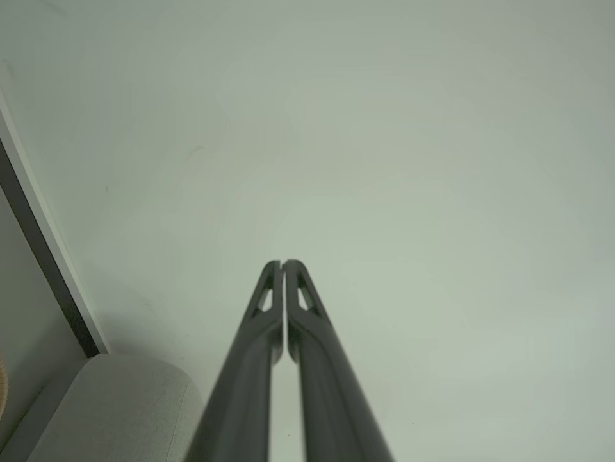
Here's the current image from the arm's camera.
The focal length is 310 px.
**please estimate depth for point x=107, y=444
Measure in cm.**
46.7 cm.

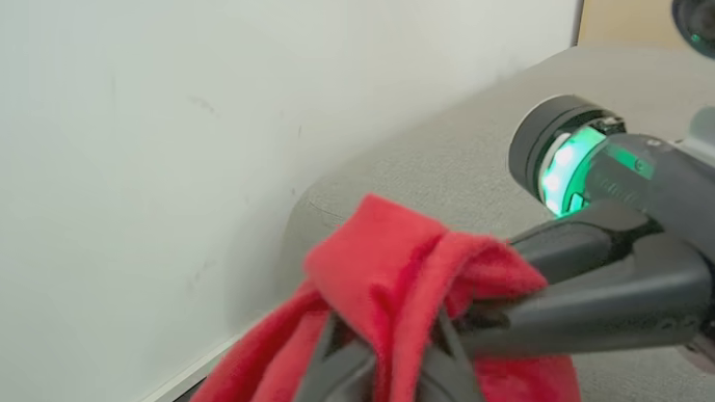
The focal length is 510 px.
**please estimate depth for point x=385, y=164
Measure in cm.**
68.2 cm.

